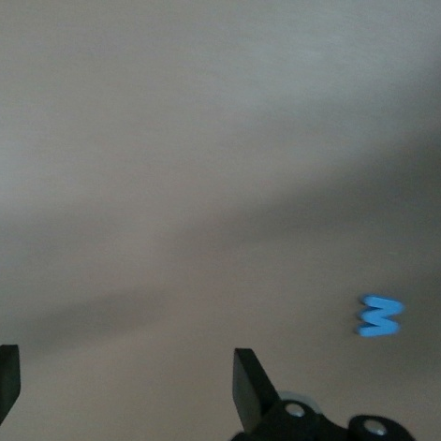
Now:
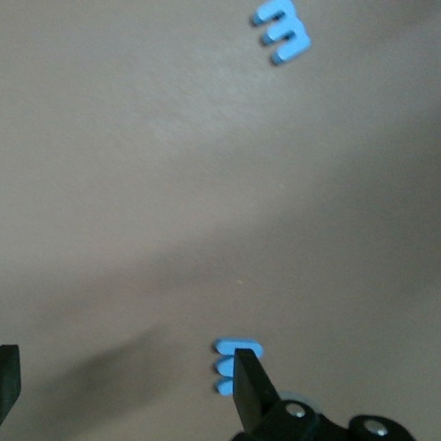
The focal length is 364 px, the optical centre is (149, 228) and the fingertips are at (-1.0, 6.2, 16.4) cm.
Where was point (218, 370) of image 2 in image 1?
[361, 318]
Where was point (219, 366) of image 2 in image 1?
[364, 314]
